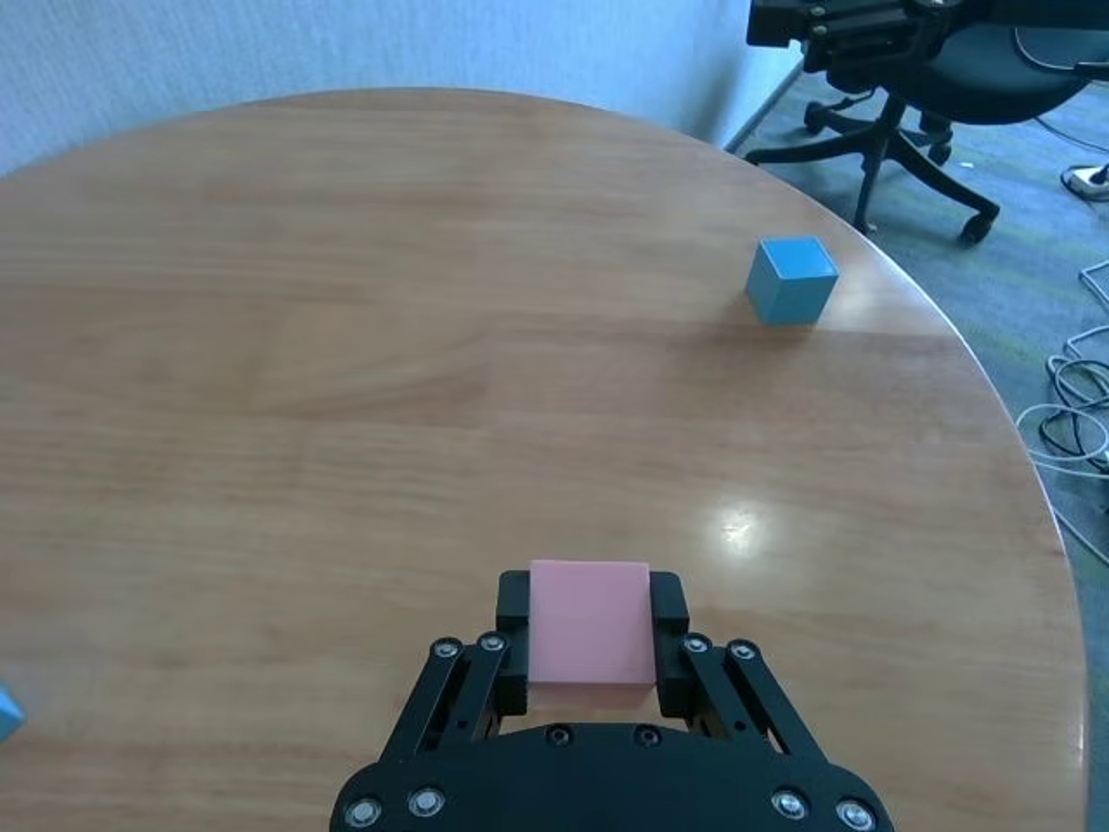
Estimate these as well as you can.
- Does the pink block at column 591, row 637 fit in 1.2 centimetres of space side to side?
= Nope
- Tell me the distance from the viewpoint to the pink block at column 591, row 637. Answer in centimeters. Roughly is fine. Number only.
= 16
